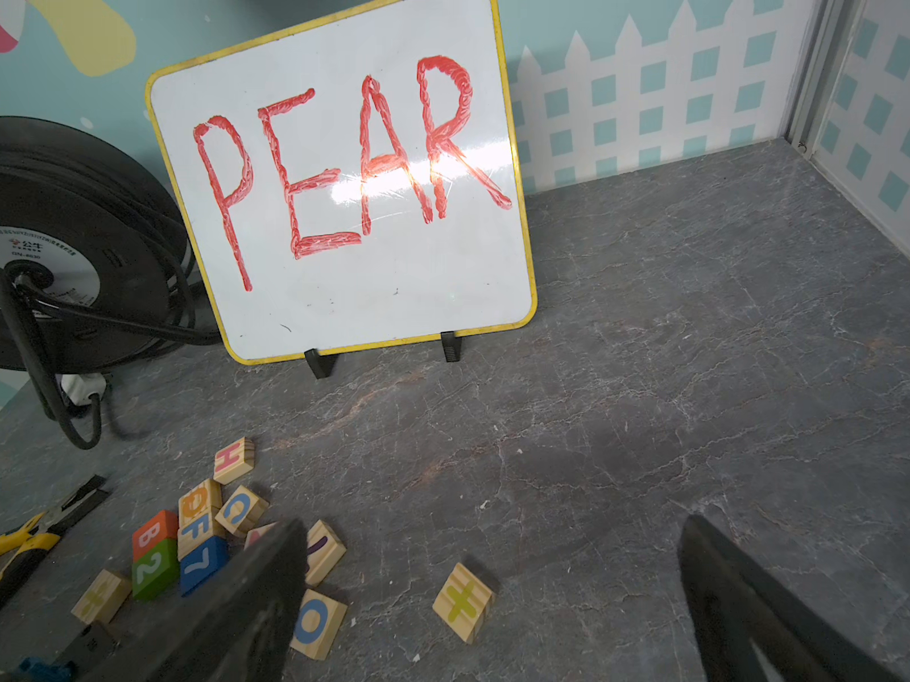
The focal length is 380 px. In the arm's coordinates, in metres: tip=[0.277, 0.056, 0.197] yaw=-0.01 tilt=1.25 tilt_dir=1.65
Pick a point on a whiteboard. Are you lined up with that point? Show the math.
Whiteboard: at (405, 275)
Going straight down, the gripper lands at: (574, 655)
Gap right in the picture ≈ -0.123 m
Gap up in the picture ≈ 0.272 m
Picture right, in the arm's axes = (cos(yaw), sin(yaw)) = (cos(-0.01), sin(-0.01)) = (1.000, -0.010)
Picture up, in the arm's axes = (-sin(yaw), cos(yaw)) = (0.010, 1.000)
Move = gap right * picture right + gap up * picture up = -0.123 * (1.000, -0.010) + 0.272 * (0.010, 1.000) = (-0.120, 0.273) m
Target = tip + move = (0.277, 0.056) + (-0.120, 0.273) = (0.157, 0.329) m
Distance to move = sqrt((-0.120)^2 + 0.273^2) = 0.298 m
Lined up (within 0.02 m)? 0.298 >= 0.02, so no
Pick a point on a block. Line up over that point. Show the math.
Block: at (466, 598)
Going straight down, the gripper lands at: (574, 655)
Gap right in the picture ≈ -0.064 m
Gap up in the picture ≈ 0.026 m
Picture right, in the arm's axes = (cos(yaw), sin(yaw)) = (cos(-0.01), sin(-0.01)) = (1.000, -0.010)
Picture up, in the arm's axes = (-sin(yaw), cos(yaw)) = (0.010, 1.000)
Move = gap right * picture right + gap up * picture up = -0.064 * (1.000, -0.010) + 0.026 * (0.010, 1.000) = (-0.064, 0.027) m
Target = tip + move = (0.277, 0.056) + (-0.064, 0.027) = (0.213, 0.083) m
Distance to move = sqrt((-0.064)^2 + 0.027^2) = 0.069 m
Lined up to begin with (within 0.02 m)? 0.069 >= 0.02, so no
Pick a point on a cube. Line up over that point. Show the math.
Cube: at (208, 557)
Going straight down, the gripper lands at: (574, 655)
Gap right in the picture ≈ -0.285 m
Gap up in the picture ≈ 0.060 m
Picture right, in the arm's axes = (cos(yaw), sin(yaw)) = (cos(-0.01), sin(-0.01)) = (1.000, -0.010)
Picture up, in the arm's axes = (-sin(yaw), cos(yaw)) = (0.010, 1.000)
Move = gap right * picture right + gap up * picture up = -0.285 * (1.000, -0.010) + 0.060 * (0.010, 1.000) = (-0.284, 0.063) m
Target = tip + move = (0.277, 0.056) + (-0.284, 0.063) = (-0.007, 0.119) m
Distance to move = sqrt((-0.284)^2 + 0.063^2) = 0.291 m
Lined up to begin with (within 0.02 m)? 0.291 >= 0.02, so no
